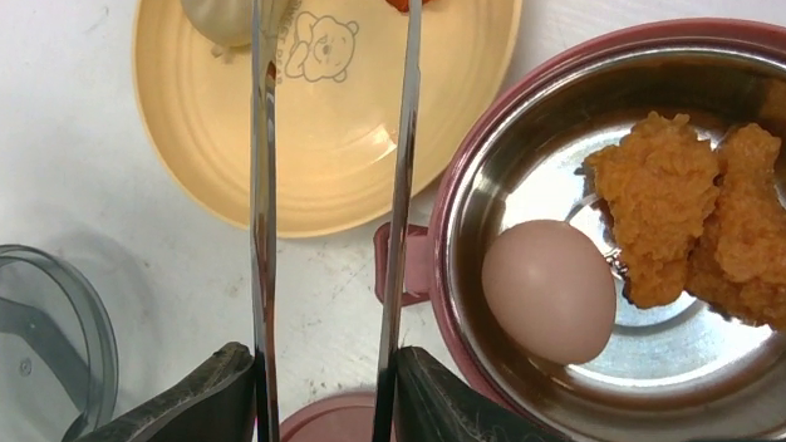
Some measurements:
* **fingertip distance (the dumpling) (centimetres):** 20
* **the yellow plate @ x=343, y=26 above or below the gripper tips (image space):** above
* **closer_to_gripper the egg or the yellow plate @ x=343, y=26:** egg
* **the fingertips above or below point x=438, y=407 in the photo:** above
